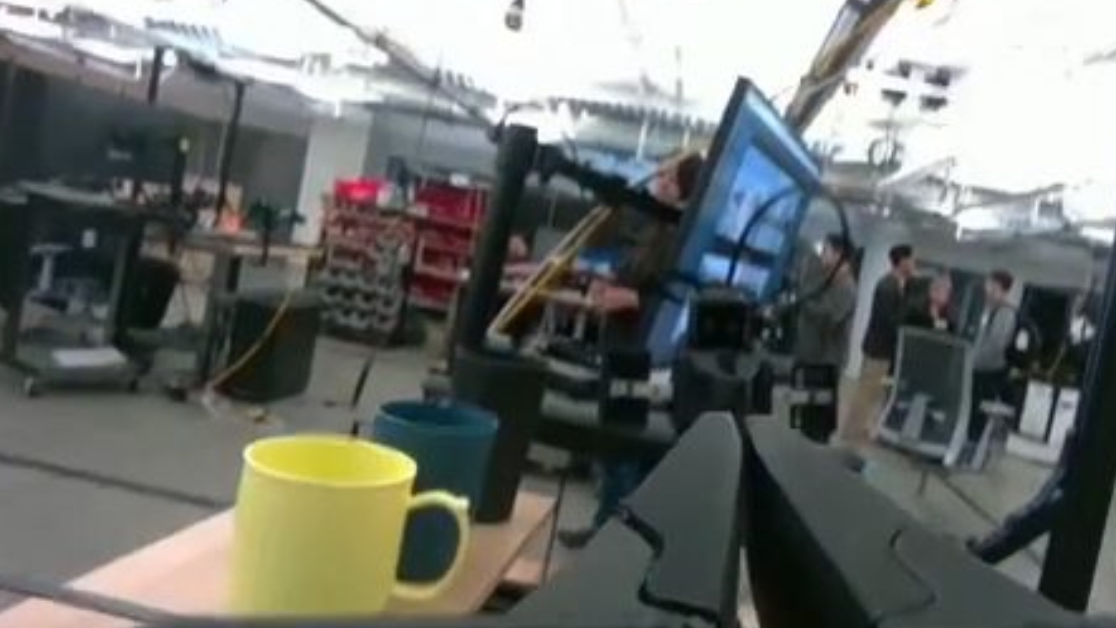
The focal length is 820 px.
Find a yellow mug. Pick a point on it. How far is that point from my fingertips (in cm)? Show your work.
Where the fingertips would meet: at (741, 448), depth ≈ 11.0 cm
Yellow mug: at (332, 520), depth ≈ 39.6 cm
Ahead = object depth - fingertip depth = 39.6 - 11.0 = 28.6 cm
Right of the fingertips ≈ -17.2 cm
Down from the fingertips ≈ 8.6 cm
Distance = sqrt(ahead^2 + right^2 + down^2) = sqrt(28.6^2 + (-17.2)^2 + 8.6^2) = 34.5 cm
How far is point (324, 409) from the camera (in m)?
3.514
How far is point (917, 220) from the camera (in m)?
4.781
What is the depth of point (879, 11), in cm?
326.4
